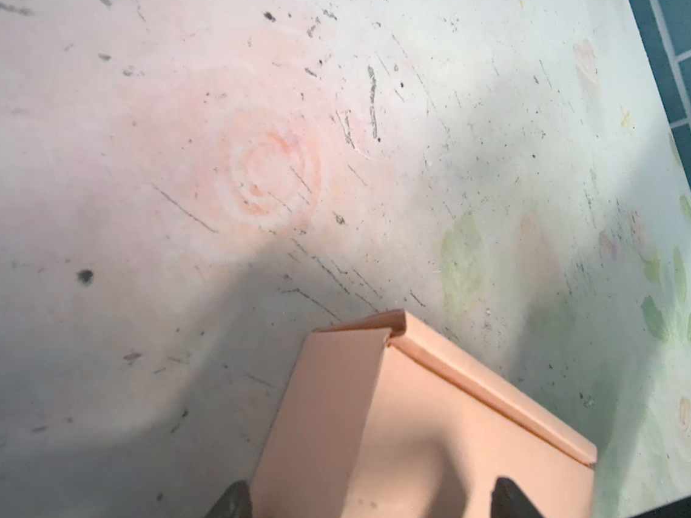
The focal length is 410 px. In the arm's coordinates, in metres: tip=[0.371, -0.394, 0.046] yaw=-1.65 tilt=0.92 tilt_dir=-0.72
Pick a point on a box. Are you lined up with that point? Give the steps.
Box: pixel (402, 427)
Spot straight below the gripper: (364, 499)
Gap right in the picture ≈ 0.004 m
Gap up in the picture ≈ 0.015 m
Picture right, in the arm's axes = (cos(yaw), sin(yaw)) = (cos(-1.65), sin(-1.65)) = (-0.079, -0.997)
Picture up, in the arm's axes = (-sin(yaw), cos(yaw)) = (0.997, -0.079)
Move = gap right * picture right + gap up * picture up = 0.004 * (-0.079, -0.997) + 0.015 * (0.997, -0.079) = (0.015, -0.005) m
New position = tip + move = (0.371, -0.394) + (0.015, -0.005) = (0.386, -0.399) m
Distance to move = sqrt(0.015^2 + (-0.005)^2) = 0.016 m
Lined up (within 0.02 m)? 0.016 < 0.02, so yes
